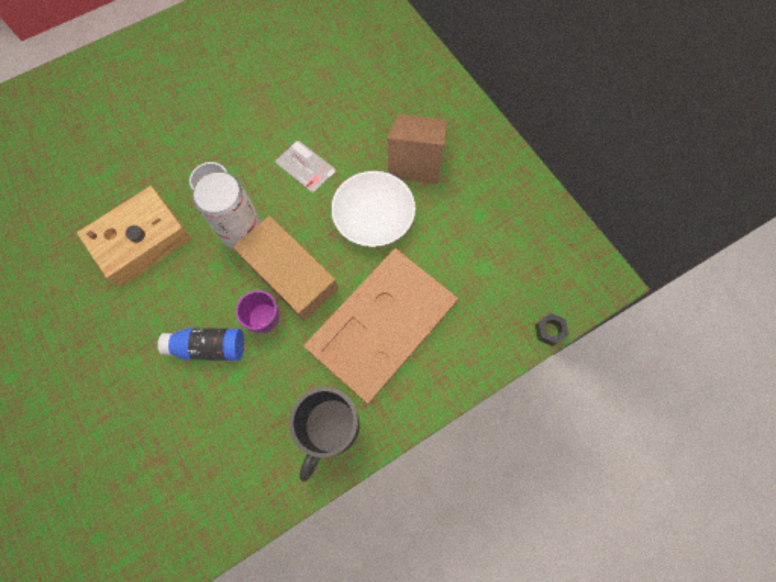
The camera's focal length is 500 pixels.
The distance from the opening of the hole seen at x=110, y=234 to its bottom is 0.017 m.
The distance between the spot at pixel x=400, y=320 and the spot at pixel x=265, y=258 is 0.209 m.
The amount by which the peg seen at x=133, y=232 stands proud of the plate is 0.012 m.
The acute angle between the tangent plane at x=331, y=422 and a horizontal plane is 0 deg.
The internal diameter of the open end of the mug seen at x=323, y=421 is 0.071 m.
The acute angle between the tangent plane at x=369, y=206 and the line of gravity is 89 deg.
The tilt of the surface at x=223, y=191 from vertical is 90 deg.
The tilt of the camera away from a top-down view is 18 deg.
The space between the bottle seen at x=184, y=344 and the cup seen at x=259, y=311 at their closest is 0.007 m.
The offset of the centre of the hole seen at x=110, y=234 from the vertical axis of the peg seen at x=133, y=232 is 0.040 m.
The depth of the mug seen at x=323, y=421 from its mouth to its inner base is 0.084 m.
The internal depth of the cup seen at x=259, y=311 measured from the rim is 0.043 m.
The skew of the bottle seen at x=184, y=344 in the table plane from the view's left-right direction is 0 deg.
